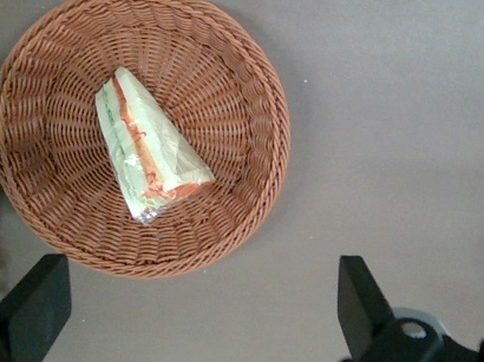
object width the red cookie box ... not found
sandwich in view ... yes
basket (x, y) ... [39, 63]
